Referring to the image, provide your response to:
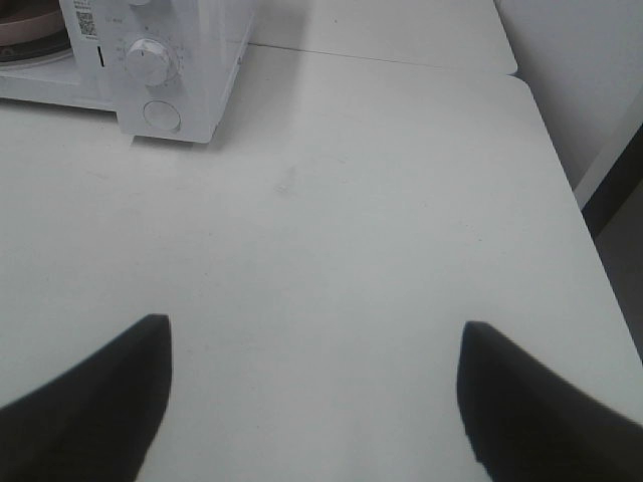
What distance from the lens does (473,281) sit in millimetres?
436

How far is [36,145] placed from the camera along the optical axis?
515 mm

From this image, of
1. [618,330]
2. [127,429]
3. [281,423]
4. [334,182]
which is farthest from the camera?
[334,182]

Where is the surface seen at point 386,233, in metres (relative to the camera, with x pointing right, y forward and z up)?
(0.060, 0.466, -0.010)

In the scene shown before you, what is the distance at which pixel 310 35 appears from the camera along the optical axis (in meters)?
0.708

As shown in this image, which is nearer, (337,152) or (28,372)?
(28,372)

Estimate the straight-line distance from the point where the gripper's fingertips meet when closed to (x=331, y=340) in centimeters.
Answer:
27.2

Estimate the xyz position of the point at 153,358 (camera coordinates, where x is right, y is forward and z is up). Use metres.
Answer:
(-0.034, 0.101, -0.027)

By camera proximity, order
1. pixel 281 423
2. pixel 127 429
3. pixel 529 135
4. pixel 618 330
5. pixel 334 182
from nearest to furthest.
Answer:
pixel 127 429
pixel 281 423
pixel 618 330
pixel 334 182
pixel 529 135

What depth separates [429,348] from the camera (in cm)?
38.8

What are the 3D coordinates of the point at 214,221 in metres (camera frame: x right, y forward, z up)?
(-0.099, 0.461, 0.002)

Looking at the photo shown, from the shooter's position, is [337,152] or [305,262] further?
[337,152]

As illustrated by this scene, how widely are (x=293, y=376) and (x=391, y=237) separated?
0.534ft

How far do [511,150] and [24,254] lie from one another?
0.493m

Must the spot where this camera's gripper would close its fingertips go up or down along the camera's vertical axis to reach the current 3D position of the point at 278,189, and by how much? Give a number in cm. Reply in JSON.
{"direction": "up", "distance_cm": 6.5}

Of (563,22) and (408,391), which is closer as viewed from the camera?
(408,391)

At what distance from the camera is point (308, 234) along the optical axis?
1.503 ft

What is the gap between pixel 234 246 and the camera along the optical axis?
0.443m

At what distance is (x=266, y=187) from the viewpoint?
1.629 ft

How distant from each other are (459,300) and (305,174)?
19.8 centimetres

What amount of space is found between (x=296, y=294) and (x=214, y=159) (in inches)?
7.42

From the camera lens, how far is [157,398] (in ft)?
0.349

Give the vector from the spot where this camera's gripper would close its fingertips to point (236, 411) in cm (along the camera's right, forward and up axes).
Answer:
(-5.9, 22.6, -9.8)

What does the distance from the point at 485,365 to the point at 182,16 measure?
404 mm

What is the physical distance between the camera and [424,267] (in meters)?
0.442

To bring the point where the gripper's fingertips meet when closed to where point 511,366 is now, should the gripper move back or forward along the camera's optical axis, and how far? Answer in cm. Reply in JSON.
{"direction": "back", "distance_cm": 2.2}

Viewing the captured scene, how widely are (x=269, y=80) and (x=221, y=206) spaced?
22.2 centimetres
